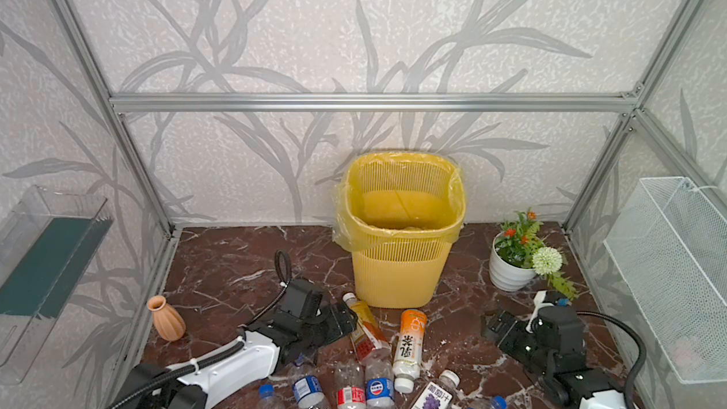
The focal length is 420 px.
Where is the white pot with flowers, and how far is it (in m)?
(518, 256), 1.055 m
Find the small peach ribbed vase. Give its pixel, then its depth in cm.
(168, 322), 93.7 cm
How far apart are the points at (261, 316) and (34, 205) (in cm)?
48.0
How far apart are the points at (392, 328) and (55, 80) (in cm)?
86.1
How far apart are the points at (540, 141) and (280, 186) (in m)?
0.684
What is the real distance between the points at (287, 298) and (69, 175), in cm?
54.2
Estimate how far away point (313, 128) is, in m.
1.036
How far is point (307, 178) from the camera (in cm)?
115.3
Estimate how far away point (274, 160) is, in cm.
110.0
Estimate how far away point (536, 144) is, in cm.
107.5
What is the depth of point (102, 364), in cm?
97.1
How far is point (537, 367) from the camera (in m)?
0.703
